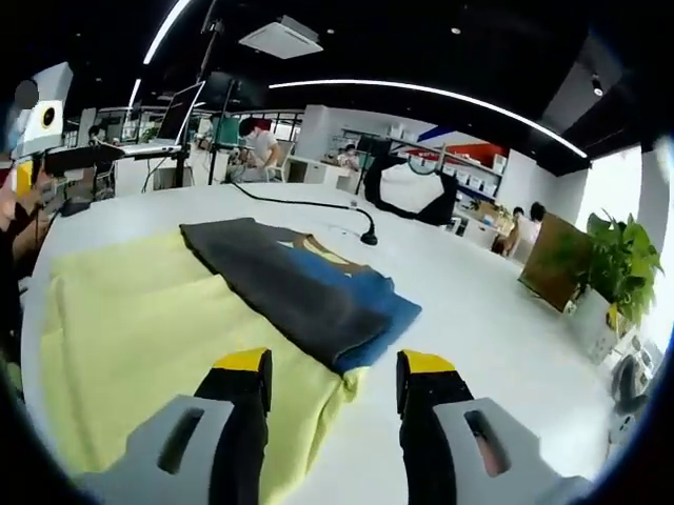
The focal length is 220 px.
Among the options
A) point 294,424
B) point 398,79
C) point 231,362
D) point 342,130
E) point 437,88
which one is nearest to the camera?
point 231,362

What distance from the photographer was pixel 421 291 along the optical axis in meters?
0.32

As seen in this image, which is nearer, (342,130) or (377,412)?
(377,412)

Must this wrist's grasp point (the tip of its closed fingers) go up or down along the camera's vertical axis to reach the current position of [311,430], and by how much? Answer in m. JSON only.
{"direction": "down", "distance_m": 0.055}

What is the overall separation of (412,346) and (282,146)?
8.349ft

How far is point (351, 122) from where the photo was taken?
5.40 meters

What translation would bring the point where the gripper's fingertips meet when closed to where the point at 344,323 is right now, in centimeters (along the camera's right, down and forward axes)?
(-0.1, 1.4, 8.0)

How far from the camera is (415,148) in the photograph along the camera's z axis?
466.7 cm

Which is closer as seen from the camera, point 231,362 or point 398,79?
point 231,362

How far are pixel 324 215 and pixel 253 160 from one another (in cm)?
207.7

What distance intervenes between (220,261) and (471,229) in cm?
275.9

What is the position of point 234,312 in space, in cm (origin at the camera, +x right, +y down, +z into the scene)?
(-9.4, 5.7, 18.8)

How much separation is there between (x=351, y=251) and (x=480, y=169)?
16.431 ft

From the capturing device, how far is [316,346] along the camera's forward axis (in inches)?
6.76

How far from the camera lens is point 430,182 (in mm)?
982

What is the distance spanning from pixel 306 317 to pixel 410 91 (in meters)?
5.20

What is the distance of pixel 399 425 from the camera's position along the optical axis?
12.2cm

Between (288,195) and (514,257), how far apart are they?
7.670 ft

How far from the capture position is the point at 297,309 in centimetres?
21.1

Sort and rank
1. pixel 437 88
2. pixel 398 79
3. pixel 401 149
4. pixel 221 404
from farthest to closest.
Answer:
1. pixel 401 149
2. pixel 398 79
3. pixel 437 88
4. pixel 221 404

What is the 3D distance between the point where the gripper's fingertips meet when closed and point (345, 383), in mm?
43

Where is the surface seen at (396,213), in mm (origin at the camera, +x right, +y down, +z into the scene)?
(259, -163, 899)

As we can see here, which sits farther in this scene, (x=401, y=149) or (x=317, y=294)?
(x=401, y=149)

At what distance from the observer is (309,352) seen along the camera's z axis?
0.17m

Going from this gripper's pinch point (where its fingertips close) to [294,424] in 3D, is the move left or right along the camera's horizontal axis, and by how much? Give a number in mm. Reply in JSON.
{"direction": "left", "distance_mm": 37}

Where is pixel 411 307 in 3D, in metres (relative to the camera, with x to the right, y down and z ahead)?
(0.093, 0.068, 0.253)

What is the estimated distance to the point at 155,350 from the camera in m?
0.12
